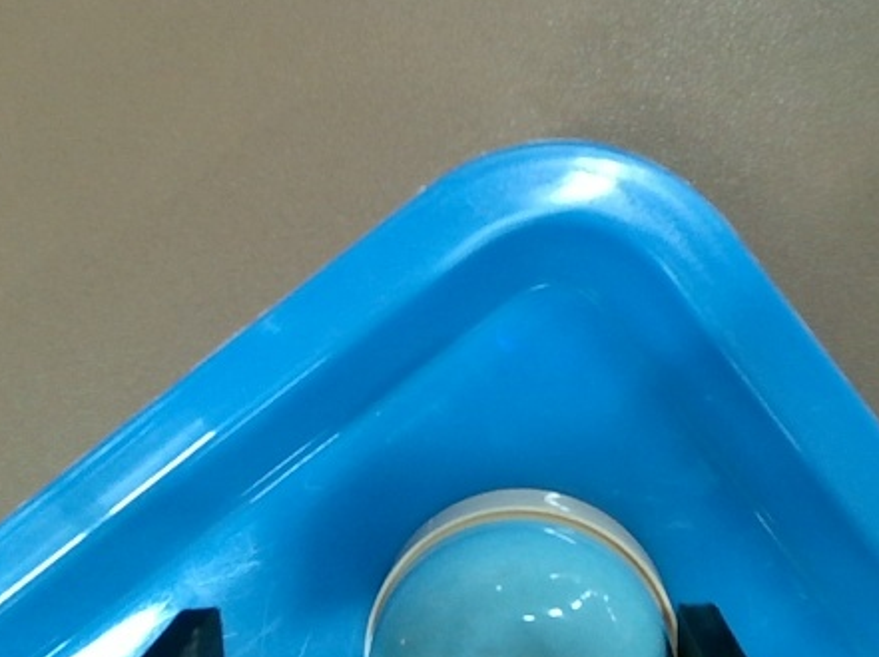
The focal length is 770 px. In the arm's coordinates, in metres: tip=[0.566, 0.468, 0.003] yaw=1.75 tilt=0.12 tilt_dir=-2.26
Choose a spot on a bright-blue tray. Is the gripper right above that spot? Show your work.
Bright-blue tray: at (557, 325)
Where the gripper would land: (449, 620)
Error right in the image ≈ 0.022 m
Error up in the image ≈ 0.062 m
Image right, in the arm's axes = (cos(yaw), sin(yaw)) = (cos(1.75), sin(1.75)) = (-0.178, 0.984)
Image up, in the arm's axes = (-sin(yaw), cos(yaw)) = (-0.984, -0.178)
Move = error right * image right + error up * image up = 0.022 * (-0.178, 0.984) + 0.062 * (-0.984, -0.178) = (-0.065, 0.011) m
New position = tip + move = (0.566, 0.468) + (-0.065, 0.011) = (0.501, 0.479) m
Length of the move = sqrt((-0.065)^2 + 0.011^2) = 0.066 m
Lined up (within 0.02 m)? 0.066 >= 0.02, so no
